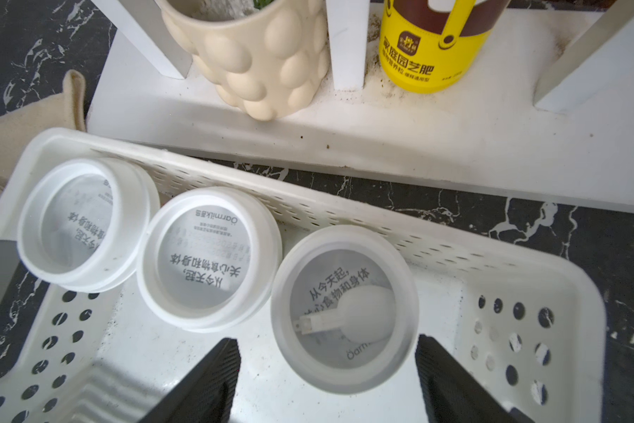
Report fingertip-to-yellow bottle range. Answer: ~16.7 centimetres
